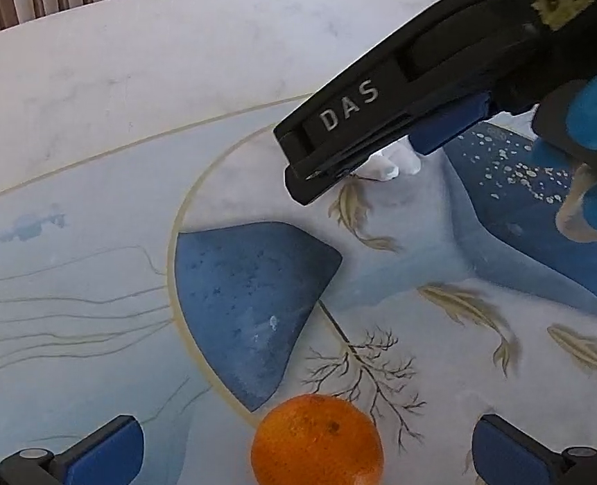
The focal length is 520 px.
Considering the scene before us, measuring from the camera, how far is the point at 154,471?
14.2 cm

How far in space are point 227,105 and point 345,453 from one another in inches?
9.16

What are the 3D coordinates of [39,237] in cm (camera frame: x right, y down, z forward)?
(-11.7, -0.4, 21.5)

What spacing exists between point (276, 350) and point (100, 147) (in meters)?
0.16

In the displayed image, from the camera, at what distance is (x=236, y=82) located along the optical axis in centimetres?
32.9

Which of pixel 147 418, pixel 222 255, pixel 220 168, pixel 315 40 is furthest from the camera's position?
pixel 315 40

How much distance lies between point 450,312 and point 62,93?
286mm

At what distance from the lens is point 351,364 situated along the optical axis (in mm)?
174

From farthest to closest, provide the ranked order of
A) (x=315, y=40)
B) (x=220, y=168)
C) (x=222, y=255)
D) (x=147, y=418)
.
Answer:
1. (x=315, y=40)
2. (x=220, y=168)
3. (x=222, y=255)
4. (x=147, y=418)

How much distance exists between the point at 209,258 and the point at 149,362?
0.05 meters

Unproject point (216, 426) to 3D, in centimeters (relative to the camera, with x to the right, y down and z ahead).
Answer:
(-2.6, 5.7, 15.5)

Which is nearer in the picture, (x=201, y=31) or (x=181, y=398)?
(x=181, y=398)

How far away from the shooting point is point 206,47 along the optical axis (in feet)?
1.24

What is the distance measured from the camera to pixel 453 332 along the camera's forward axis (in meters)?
0.19

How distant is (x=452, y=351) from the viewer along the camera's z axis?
181mm

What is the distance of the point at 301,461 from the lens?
12.2 cm

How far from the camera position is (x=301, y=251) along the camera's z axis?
0.701 ft

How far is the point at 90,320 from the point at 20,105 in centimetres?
20.9

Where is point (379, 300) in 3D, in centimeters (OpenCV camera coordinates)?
(3.1, 2.2, 19.7)

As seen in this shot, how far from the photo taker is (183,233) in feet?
0.72

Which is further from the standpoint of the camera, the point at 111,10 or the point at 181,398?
the point at 111,10

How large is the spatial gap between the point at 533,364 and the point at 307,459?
0.341 ft

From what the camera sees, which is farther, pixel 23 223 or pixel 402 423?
pixel 23 223
